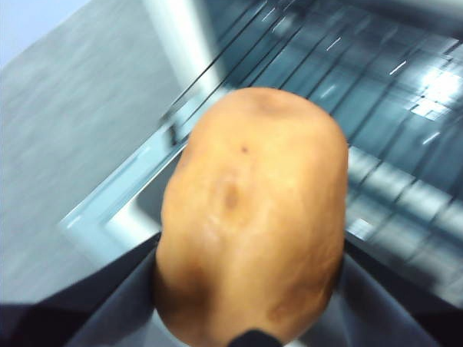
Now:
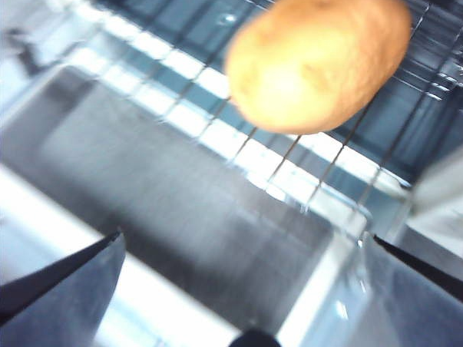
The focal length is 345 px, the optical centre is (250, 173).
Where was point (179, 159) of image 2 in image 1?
hidden
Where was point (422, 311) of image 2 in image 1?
on the gripper
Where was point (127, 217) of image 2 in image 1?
hidden
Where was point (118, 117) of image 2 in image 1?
hidden
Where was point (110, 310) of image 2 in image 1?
on the gripper
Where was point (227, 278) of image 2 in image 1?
[331, 322]
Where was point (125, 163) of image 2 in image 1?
hidden
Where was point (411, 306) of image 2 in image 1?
on the gripper
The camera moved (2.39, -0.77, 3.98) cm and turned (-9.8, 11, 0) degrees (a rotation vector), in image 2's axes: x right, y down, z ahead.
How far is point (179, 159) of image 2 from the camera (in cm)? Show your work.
Same point in image 1: hidden, so can't triangulate
Estimated depth: about 26.4 cm
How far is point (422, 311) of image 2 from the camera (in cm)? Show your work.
Same point in image 1: it moves with the camera, so can't triangulate
Estimated depth: about 7.7 cm
